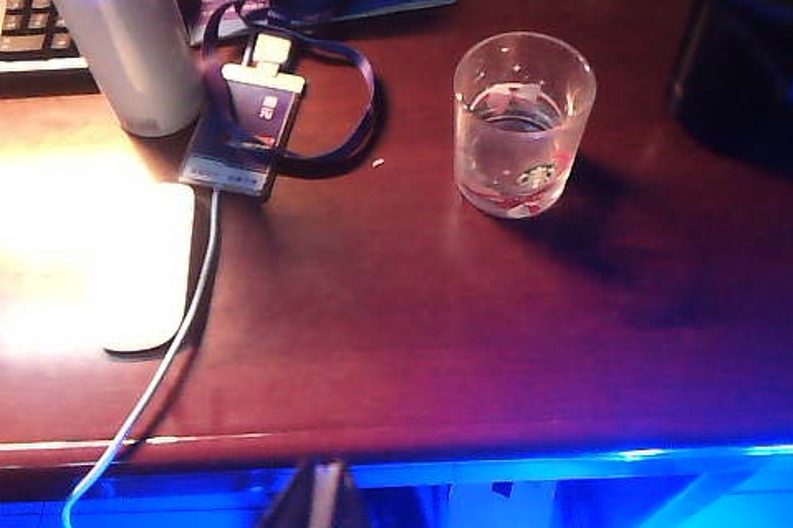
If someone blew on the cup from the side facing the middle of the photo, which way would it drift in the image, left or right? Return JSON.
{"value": "right"}
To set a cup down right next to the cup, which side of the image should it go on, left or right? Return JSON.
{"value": "right"}
